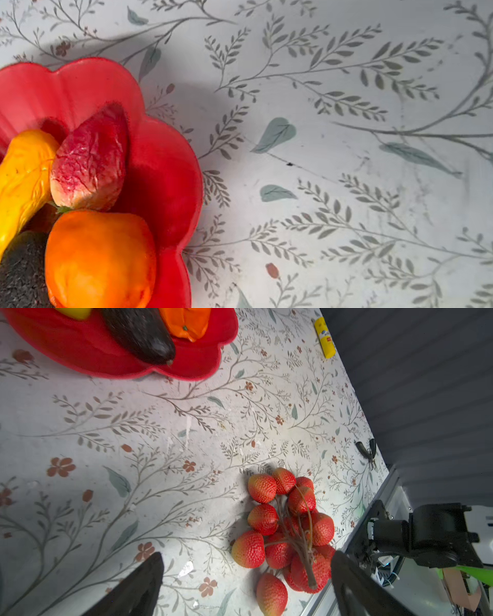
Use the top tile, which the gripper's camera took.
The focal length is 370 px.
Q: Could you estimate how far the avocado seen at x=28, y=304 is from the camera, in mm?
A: 208
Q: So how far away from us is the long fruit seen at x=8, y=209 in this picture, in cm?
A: 23.4
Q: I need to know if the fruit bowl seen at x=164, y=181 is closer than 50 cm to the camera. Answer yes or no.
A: yes
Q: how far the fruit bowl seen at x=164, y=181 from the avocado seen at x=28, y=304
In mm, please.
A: 118
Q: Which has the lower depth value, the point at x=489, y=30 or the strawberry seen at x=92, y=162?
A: strawberry seen at x=92, y=162
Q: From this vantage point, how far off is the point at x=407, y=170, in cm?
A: 27.3
